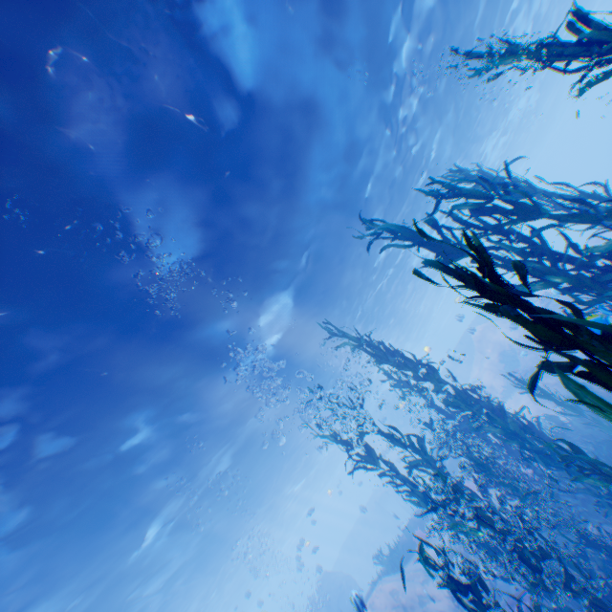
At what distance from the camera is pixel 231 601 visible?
37.5 m

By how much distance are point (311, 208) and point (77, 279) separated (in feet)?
26.6

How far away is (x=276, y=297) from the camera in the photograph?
1319 centimetres

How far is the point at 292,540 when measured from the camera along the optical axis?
52.8 m

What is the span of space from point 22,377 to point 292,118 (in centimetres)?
965

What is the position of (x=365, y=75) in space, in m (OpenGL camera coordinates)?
(2.10, 8.12, -10.77)

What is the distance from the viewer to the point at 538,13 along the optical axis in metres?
21.3

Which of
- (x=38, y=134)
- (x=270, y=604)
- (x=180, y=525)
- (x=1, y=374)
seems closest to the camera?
(x=38, y=134)

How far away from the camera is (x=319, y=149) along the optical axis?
35.4ft

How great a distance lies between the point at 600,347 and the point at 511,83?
31892 millimetres

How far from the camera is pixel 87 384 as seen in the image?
820 cm

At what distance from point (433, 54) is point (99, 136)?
1453 cm

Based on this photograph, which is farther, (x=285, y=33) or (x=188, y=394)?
(x=188, y=394)

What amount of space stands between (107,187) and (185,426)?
9688 mm

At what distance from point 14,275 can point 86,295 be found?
4.40 ft

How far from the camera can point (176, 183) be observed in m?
7.43

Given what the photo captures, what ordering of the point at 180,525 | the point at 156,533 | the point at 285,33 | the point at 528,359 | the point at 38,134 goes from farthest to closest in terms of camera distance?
the point at 528,359, the point at 180,525, the point at 156,533, the point at 285,33, the point at 38,134

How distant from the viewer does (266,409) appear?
1798 centimetres

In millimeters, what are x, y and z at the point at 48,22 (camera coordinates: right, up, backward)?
(-3964, 4361, -4707)

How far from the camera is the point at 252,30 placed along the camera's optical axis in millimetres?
7094

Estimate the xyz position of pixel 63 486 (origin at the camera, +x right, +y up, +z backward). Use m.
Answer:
(-7.30, -5.43, -9.22)

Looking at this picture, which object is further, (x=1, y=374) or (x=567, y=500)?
(x=567, y=500)

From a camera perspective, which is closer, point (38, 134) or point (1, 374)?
point (38, 134)
